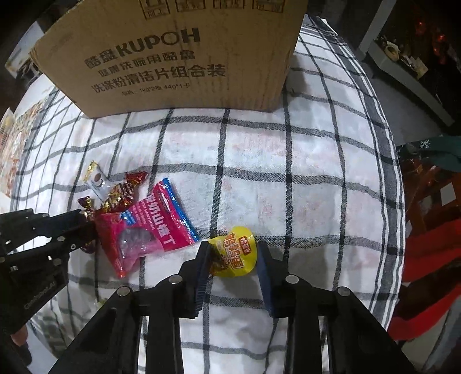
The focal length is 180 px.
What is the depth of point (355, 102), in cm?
16.9
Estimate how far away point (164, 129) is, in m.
0.159
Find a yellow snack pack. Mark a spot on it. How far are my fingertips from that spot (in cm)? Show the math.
Where the fingertips would meet: at (234, 247), depth ≈ 12.9 cm
Yellow snack pack: at (236, 248), depth ≈ 12.0 cm
Forward = object depth − fingertip depth = 12.0 − 12.9 = -0.9 cm
Right of the fingertips ≈ 0.1 cm
Down from the fingertips ≈ -0.2 cm
Total distance = √(forward² + right² + down²) = √((-0.9)² + 0.1² + (-0.2)²) = 0.9 cm
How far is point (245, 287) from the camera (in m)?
0.129
